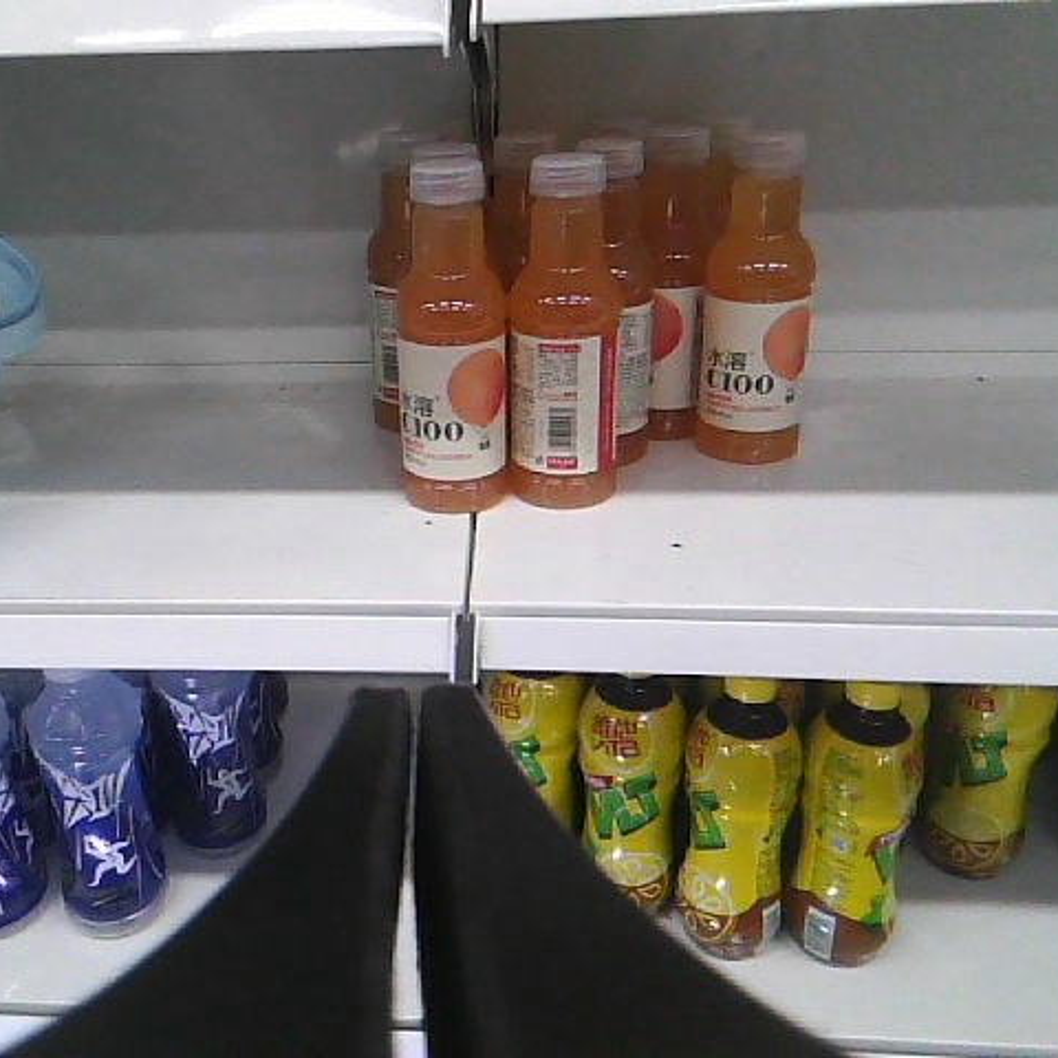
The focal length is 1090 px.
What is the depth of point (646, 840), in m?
0.703
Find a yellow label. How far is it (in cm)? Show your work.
Position in the image: (741, 783)
Edges: (690, 813), (786, 825)
Size in the image = √((786 - 690)² + (825 - 813)²) = 97 px
Physical size ≈ 5.6 cm
Depth = focal length · physical size / size in the image = 1090 · 5.6 / 97 = 62.9 cm
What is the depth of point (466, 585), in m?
0.566
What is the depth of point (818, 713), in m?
0.658
